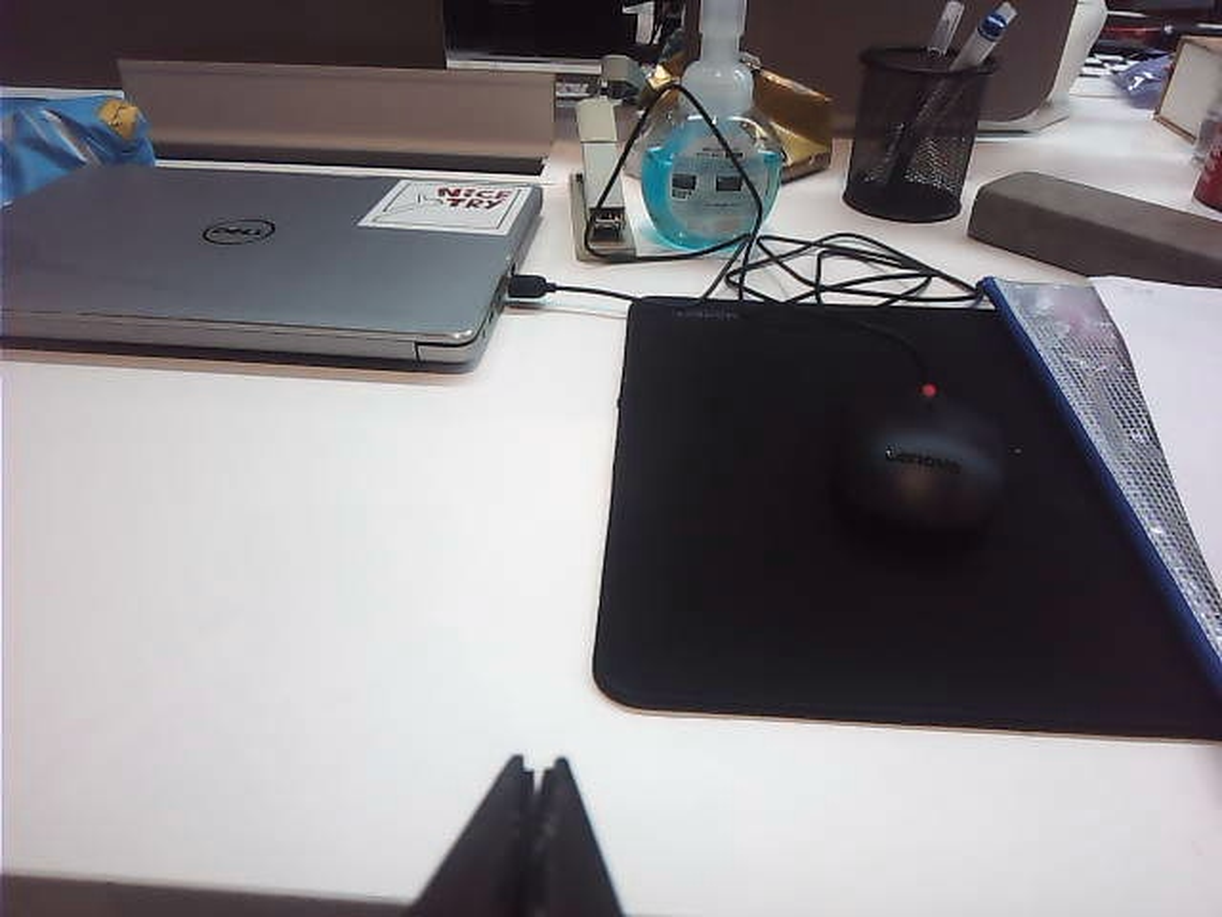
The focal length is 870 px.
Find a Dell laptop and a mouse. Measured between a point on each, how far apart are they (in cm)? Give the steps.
Dell laptop: pixel (298, 266), depth ~ 46.6 cm
Mouse: pixel (923, 459), depth ~ 31.3 cm
Offset across the image ~ 29.9 cm
Depth offset = 46.6 - 31.3 = 15.3 cm
Total distance = sqrt(offset across the image**2 + depth offset**2) = sqrt(29.9**2 + 15.3**2) = 33.6 cm
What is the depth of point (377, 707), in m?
0.257
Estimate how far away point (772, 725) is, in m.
0.255
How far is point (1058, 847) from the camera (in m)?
0.226
